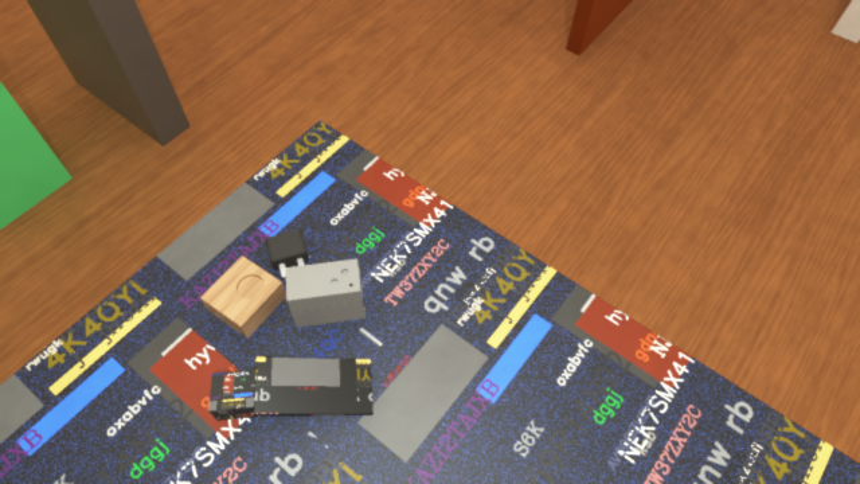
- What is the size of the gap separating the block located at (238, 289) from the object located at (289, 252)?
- roughly 0.011 meters
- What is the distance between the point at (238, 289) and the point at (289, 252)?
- roughly 0.073 meters
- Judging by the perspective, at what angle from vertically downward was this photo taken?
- roughly 33°
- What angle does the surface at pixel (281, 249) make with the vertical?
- roughly 89°
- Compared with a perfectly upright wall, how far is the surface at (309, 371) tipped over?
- roughly 73°
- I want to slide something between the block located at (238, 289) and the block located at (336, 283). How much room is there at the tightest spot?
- roughly 0.010 meters
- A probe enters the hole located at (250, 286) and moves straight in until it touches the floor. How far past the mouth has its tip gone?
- roughly 0.005 meters
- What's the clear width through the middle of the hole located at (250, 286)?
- roughly 0.031 meters
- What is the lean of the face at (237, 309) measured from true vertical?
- roughly 90°
